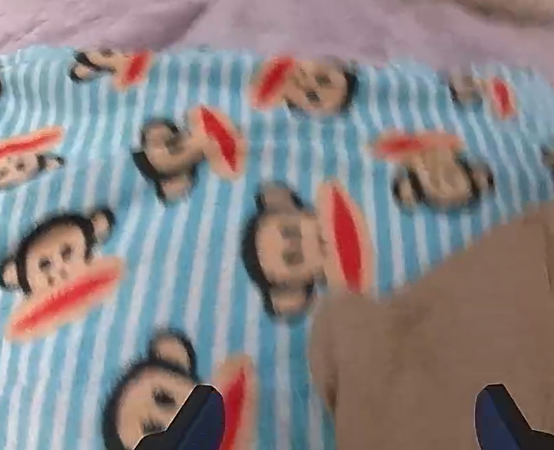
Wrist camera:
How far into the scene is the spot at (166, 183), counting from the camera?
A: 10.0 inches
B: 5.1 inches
A
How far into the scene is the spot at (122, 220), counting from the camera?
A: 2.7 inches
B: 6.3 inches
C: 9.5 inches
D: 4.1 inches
C
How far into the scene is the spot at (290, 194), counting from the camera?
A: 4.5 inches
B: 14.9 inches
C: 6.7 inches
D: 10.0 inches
D
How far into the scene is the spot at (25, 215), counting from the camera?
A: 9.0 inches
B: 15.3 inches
A
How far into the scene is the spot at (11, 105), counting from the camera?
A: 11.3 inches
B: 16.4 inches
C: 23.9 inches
A
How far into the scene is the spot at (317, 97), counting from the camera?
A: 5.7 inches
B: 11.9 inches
B
